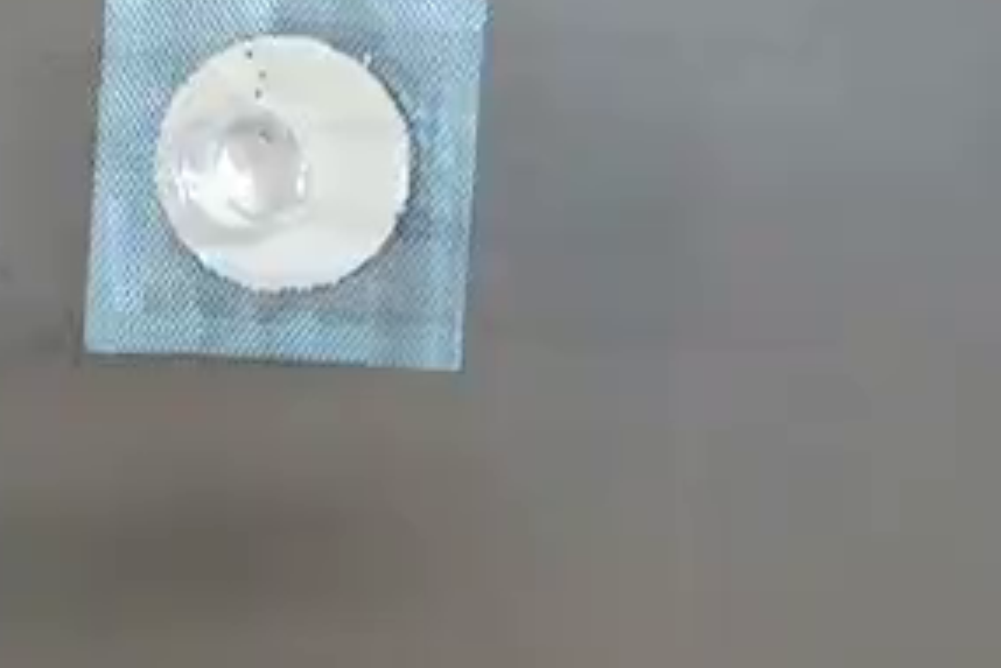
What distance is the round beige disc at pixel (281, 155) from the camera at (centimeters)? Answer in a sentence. Looking through the camera, the round beige disc at pixel (281, 155) is about 43.8 centimeters away.
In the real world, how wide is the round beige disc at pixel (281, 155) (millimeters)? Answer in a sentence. A gripper closing on the round beige disc at pixel (281, 155) needs an opening of about 80 millimeters.
